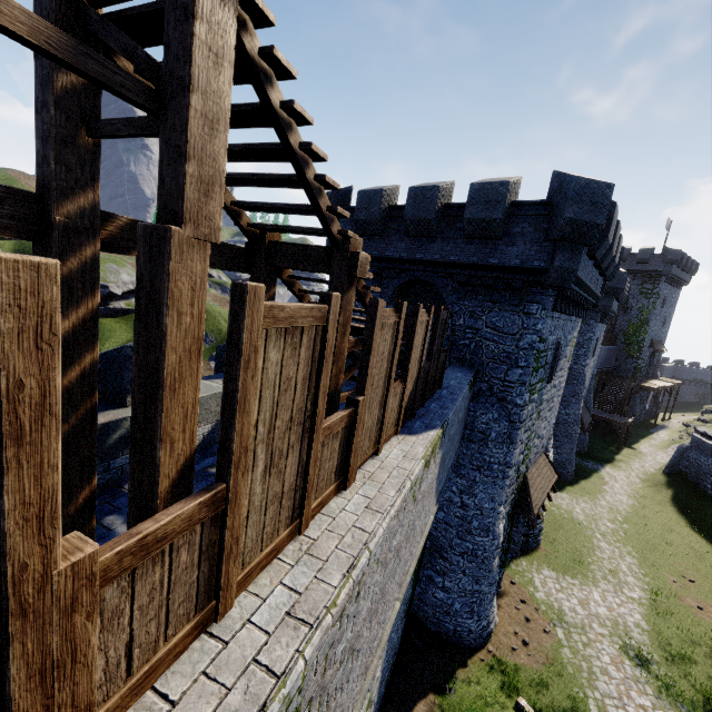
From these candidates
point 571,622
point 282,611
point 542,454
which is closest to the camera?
point 282,611

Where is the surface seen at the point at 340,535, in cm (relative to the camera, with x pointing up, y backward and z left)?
(-169, -336, 14)

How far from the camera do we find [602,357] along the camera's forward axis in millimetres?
43031

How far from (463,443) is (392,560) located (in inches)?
395

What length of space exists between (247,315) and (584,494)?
33299 mm

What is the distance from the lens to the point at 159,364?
2432 mm

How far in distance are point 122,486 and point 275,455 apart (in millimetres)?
3995

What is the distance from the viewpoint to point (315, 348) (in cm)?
290

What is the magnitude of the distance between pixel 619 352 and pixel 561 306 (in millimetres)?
44252

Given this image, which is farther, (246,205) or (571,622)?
(571,622)

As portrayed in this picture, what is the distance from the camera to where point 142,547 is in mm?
1693

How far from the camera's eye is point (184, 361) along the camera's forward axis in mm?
2592

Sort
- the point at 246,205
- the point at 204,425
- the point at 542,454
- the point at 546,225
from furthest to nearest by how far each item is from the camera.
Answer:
the point at 542,454
the point at 546,225
the point at 204,425
the point at 246,205

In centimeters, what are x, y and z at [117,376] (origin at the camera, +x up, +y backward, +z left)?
(-31, -535, 359)

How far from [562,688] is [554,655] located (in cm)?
126

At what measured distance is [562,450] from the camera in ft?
95.6

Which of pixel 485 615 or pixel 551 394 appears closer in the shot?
pixel 485 615

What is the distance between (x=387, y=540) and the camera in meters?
3.91

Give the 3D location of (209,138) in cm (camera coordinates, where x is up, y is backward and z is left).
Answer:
(147, -240, 99)

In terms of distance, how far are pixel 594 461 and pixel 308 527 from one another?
39257mm

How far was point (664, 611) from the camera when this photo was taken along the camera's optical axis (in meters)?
17.0

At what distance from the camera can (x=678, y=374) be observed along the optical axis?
7256cm
